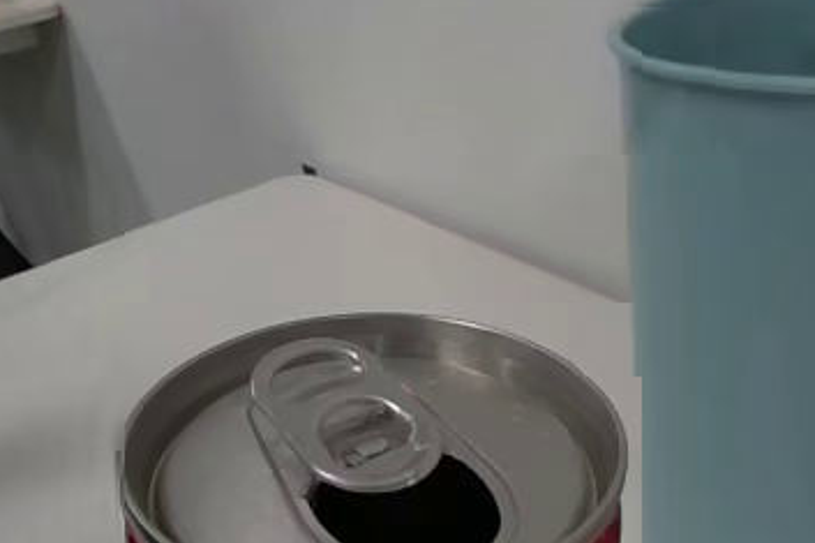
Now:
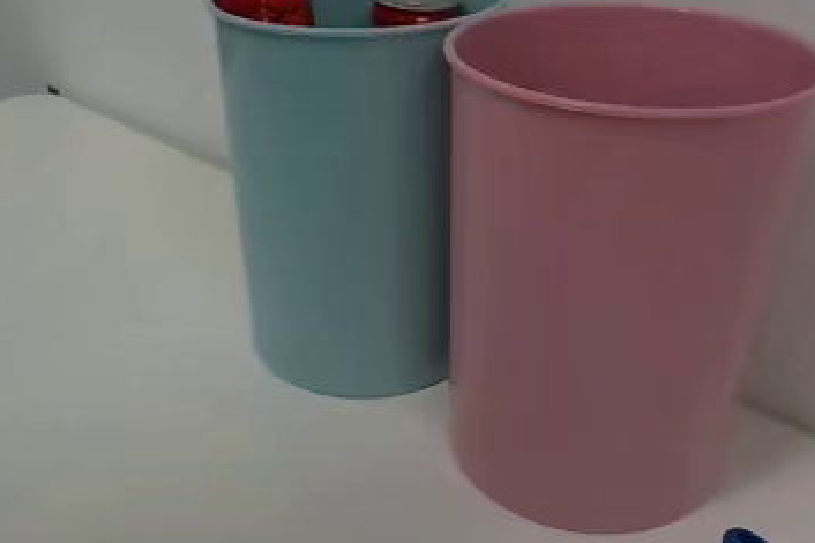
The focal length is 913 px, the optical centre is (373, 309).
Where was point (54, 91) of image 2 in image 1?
[310, 171]
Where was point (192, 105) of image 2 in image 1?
[490, 184]
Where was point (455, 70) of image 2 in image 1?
out of view
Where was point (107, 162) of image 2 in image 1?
[384, 261]
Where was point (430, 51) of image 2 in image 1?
out of view
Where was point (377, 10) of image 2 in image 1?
out of view
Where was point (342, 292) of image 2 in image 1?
out of view
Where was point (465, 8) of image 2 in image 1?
out of view
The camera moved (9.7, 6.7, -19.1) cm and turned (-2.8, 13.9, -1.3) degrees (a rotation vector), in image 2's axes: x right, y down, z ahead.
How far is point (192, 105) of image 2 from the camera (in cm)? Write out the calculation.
Same point in image 1: (490, 184)
Lens distortion: small
With the camera's turn undone = (490, 184) rotated by (2.8, -13.9, 1.3) degrees = (271, 138)
Shift in x = 271 - 192 = 79 px
Pixels from centre = 271 - 373 = -102 px
Depth = (focal length * move right - pixels from centre * move ahead) / shift = (913 * 9.7 - (-102) * (-19.1)) / 79 = (8856.1 - 1948.2) / 79 = 6907.9 / 79 = 87.4 cm
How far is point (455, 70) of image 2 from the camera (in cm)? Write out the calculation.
Same point in image 1: out of view, so can't triangulate
Depth: about 38.7 cm
